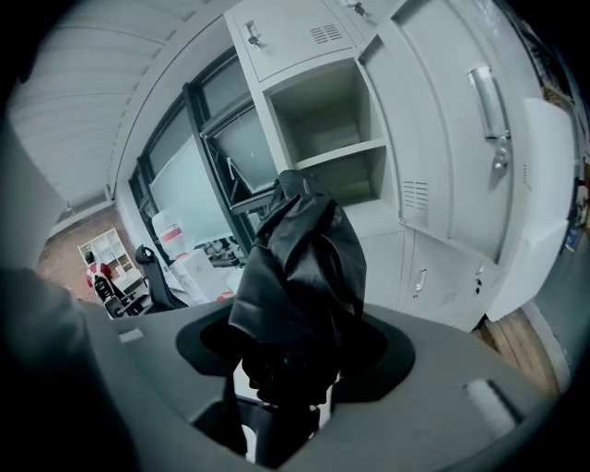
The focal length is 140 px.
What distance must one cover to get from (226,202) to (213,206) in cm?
27.2

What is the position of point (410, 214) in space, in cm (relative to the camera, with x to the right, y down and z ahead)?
(26.9, -4.3, 27.0)

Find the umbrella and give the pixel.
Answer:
(300, 268)

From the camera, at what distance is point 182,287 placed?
3.699ft

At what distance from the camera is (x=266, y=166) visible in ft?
4.129

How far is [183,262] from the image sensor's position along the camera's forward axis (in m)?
1.007

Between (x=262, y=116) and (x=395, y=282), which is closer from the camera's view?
(x=262, y=116)

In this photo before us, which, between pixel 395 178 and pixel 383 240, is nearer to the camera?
pixel 395 178

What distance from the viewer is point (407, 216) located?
283 millimetres

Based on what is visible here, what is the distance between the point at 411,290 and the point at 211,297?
1496 millimetres

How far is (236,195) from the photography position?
1.377 meters

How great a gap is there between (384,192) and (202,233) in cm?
200.1

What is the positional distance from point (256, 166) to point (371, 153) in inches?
44.62

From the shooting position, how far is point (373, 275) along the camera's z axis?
39.2 cm

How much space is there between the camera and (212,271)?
4.102 ft

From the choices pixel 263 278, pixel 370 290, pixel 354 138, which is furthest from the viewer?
pixel 354 138

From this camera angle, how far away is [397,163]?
10.02 inches

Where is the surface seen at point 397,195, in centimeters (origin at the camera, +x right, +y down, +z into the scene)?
(24.4, -8.8, 28.3)
